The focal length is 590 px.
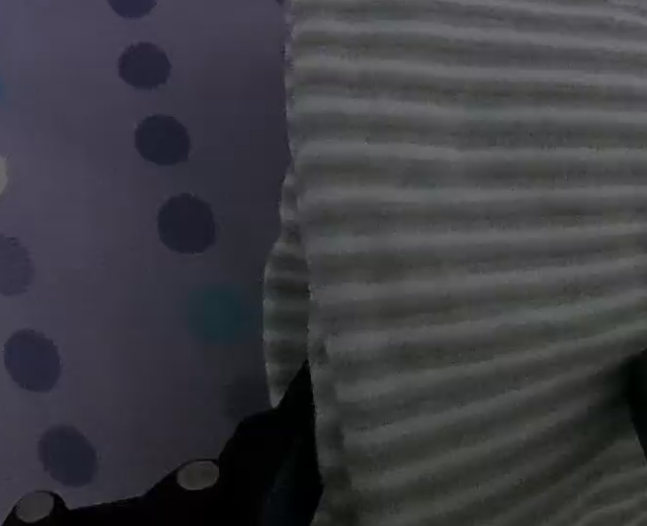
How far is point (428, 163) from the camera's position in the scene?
0.095 meters

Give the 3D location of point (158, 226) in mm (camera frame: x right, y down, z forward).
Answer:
(-43, -8, 147)

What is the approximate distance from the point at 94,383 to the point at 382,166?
0.093 meters

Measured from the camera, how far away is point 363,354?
9.0 centimetres

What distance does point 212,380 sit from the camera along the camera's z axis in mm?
144

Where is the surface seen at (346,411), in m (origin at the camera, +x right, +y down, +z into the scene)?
(0.003, 0.023, 0.089)

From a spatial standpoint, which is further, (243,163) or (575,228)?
(243,163)

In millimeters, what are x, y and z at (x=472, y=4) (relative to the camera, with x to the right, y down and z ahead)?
(25, -47, 97)

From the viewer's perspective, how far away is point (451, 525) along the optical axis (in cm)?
9.4

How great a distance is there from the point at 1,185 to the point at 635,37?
158 mm

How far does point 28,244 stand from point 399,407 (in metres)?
0.105

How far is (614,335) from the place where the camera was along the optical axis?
10.1 cm

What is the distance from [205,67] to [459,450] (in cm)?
12.2

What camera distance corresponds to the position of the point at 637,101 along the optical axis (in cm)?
10.1

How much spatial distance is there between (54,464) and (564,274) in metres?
0.125

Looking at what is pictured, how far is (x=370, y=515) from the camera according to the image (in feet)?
0.294

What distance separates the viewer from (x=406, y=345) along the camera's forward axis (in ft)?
0.301

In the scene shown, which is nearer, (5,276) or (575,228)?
(575,228)

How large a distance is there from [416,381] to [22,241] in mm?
107

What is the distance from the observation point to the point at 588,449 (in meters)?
0.102

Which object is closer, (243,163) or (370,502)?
(370,502)
